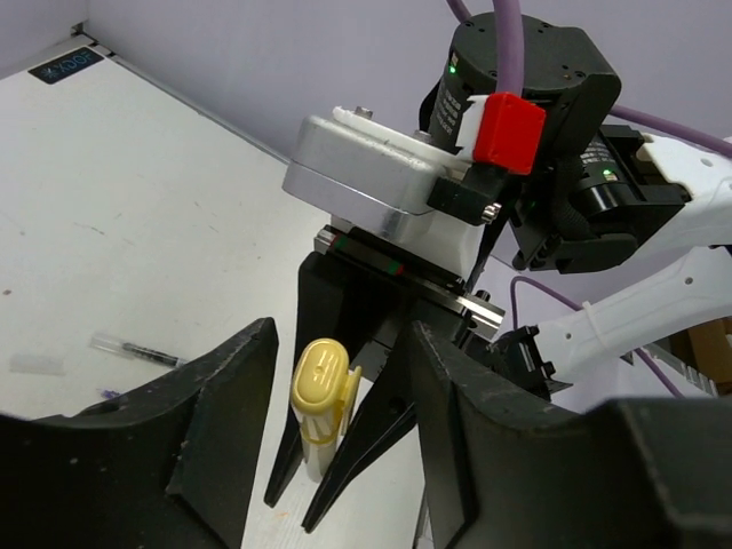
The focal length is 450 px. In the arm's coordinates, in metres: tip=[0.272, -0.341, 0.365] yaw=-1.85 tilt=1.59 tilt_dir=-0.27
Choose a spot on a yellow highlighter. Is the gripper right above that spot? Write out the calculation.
Yellow highlighter: at (324, 391)
Spot straight below the gripper: (186, 529)
Gap right in the picture ~ -0.007 m, ignoring height (the point only appears right of the landing spot because of the viewpoint)
Gap up in the picture ~ -0.027 m, ignoring height (the point only appears above the landing spot because of the viewpoint)
Picture right, in the arm's axes = (cos(yaw), sin(yaw)) = (cos(-1.85), sin(-1.85)) = (-0.276, -0.961)
Picture up, in the arm's axes = (-sin(yaw), cos(yaw)) = (0.961, -0.276)
Move = gap right * picture right + gap up * picture up = -0.007 * (-0.276, -0.961) + (-0.027) * (0.961, -0.276) = (-0.024, 0.014) m
Target = tip + move = (0.272, -0.341) + (-0.024, 0.014) = (0.248, -0.327) m
Length of the move = sqrt((-0.024)**2 + 0.014**2) = 0.028 m
Lined up (within 0.02 m)? 0.028 >= 0.02, so no
